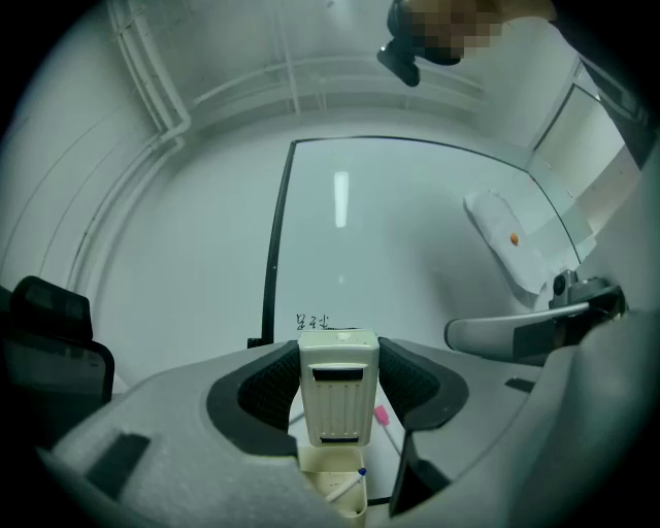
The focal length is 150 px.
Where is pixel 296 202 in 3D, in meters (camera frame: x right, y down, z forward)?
(-0.081, -0.130, 0.309)

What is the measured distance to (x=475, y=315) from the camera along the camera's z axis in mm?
205

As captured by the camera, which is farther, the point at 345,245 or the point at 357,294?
the point at 345,245

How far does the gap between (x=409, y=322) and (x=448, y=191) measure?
0.33 m

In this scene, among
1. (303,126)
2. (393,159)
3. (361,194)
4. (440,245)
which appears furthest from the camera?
(303,126)

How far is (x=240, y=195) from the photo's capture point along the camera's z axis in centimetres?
80.1

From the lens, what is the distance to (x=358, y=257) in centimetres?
25.5

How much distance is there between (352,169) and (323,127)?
1276 mm

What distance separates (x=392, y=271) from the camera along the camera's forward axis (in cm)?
24.3

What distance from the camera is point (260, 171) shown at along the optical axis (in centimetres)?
88.6

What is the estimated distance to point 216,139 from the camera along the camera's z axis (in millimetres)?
1340

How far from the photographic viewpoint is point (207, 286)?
581 millimetres

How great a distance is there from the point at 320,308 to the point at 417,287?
156 mm

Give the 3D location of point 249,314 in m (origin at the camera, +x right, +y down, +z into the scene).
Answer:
(-0.323, 0.188, 0.527)

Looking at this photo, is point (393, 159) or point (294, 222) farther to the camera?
point (393, 159)

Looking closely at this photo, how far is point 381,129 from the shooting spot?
3.545 feet

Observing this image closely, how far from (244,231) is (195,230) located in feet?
1.29

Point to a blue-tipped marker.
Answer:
[348, 485]
